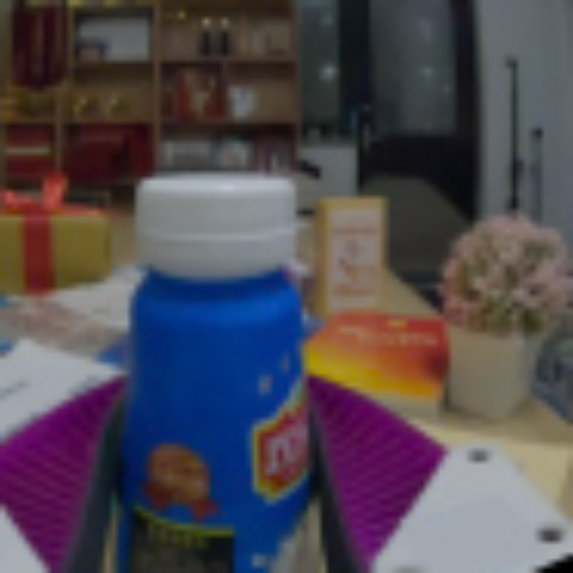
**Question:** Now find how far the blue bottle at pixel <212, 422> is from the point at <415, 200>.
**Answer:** About 2.88 meters, straight-line.

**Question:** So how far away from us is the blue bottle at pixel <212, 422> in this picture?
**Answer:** Roughly 0.10 meters from the viewpoint.

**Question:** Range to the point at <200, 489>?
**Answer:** Approximately 0.10 meters.

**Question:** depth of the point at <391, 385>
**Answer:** 0.46 meters from the camera.

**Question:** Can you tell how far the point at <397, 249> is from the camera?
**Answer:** I'd estimate 2.52 meters.

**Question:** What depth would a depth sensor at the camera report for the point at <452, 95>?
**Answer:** Close to 3.28 meters.

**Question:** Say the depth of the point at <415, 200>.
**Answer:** About 2.85 meters.

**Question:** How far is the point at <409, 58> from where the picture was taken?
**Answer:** I'd estimate 3.20 meters.

